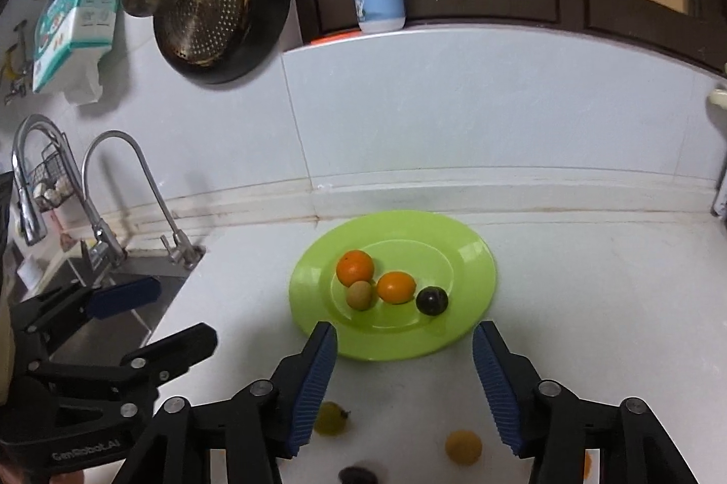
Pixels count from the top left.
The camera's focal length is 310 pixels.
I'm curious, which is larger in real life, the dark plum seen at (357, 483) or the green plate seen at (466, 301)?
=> The green plate.
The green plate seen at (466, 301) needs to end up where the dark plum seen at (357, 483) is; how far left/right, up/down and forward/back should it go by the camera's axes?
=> Left: 9.0 centimetres / down: 10.5 centimetres / back: 13.0 centimetres.
